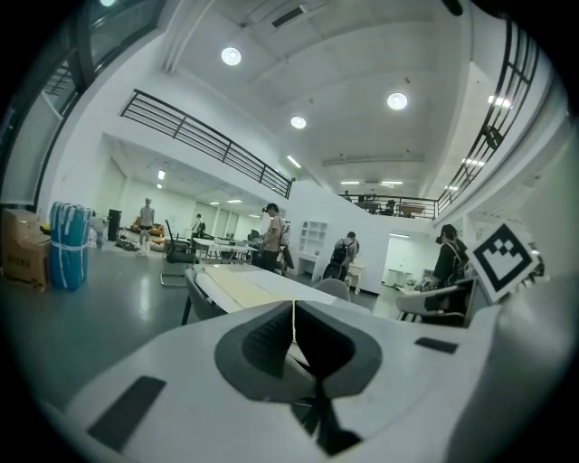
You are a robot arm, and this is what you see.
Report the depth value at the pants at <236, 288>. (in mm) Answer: ~704 millimeters
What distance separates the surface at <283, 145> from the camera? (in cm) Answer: ~532.4 centimeters
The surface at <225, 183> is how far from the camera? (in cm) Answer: ~380.0 centimeters
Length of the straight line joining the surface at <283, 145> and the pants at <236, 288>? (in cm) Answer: ~616.3 centimeters
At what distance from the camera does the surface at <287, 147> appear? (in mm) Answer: ~5520 millimeters
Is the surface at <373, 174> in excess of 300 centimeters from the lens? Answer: yes
